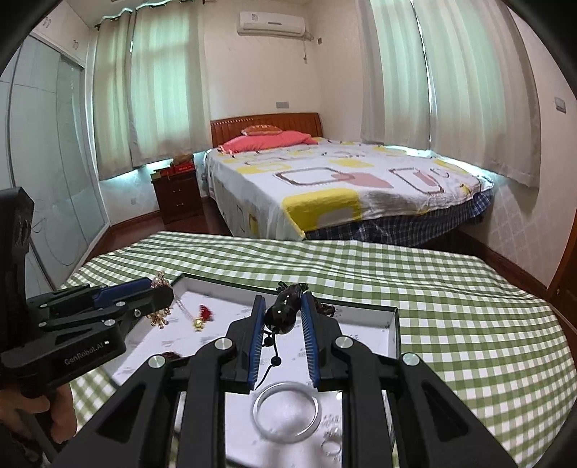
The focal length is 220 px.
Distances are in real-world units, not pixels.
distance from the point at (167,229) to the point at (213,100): 1.54 meters
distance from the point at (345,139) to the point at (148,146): 2.19 meters
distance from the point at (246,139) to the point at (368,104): 1.24 meters
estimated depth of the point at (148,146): 1.84 meters
